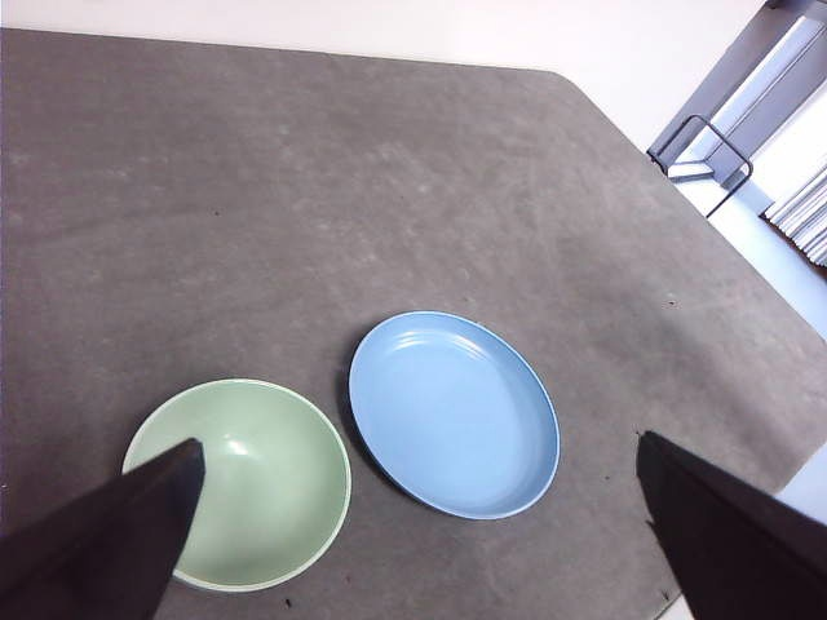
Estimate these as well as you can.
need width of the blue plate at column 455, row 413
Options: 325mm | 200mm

200mm

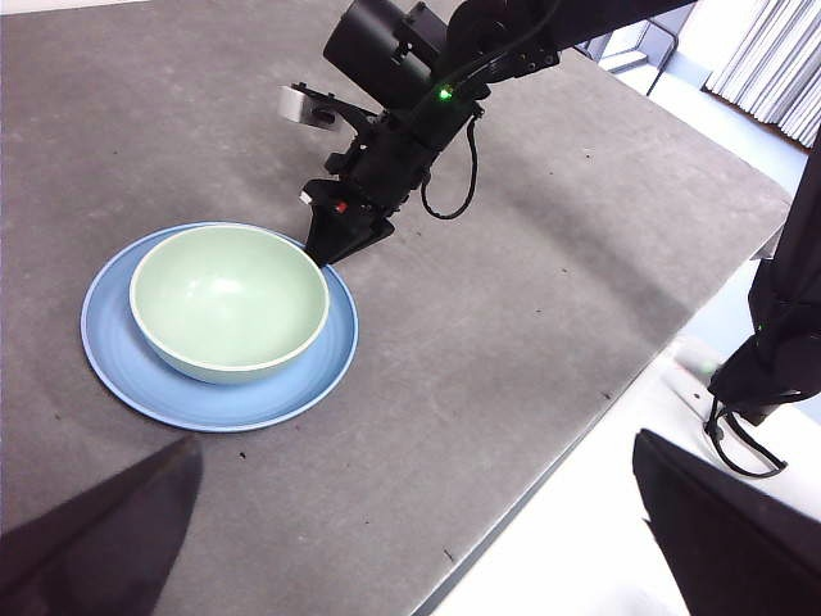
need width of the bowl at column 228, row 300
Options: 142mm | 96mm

142mm

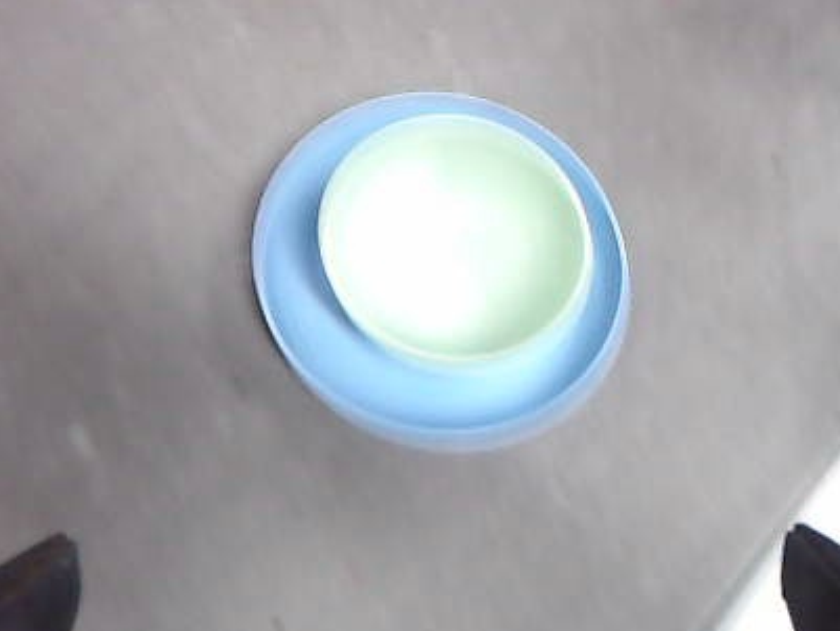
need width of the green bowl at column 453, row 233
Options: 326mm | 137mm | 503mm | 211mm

137mm

